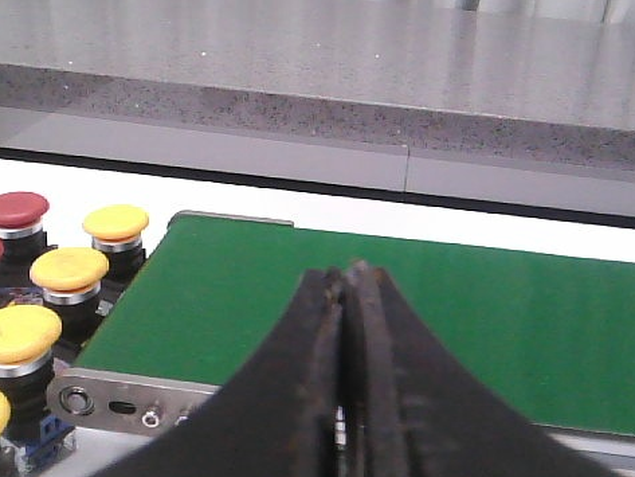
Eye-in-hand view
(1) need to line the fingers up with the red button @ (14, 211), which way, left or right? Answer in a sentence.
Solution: With respect to the fingers, the red button @ (14, 211) is located on the left.
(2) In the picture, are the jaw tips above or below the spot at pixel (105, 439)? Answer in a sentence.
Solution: The jaw tips appear above the spot at pixel (105, 439) in the picture.
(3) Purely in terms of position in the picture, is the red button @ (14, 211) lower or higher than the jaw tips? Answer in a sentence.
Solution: In the picture, the red button @ (14, 211) appears higher than the jaw tips.
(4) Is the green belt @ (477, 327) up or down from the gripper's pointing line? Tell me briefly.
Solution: Move the gripper down.
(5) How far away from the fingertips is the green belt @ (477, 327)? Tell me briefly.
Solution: Straight-line range from the fingertips to the green belt @ (477, 327): 24.0cm.
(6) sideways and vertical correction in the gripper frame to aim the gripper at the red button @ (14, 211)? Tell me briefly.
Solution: Shift 19.3cm to the left and 9.5cm down.
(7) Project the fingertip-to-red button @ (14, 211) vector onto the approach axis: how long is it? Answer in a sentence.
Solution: Projected onto the approach axis, the distance from the fingertips to the red button @ (14, 211) comes to 27.0cm.
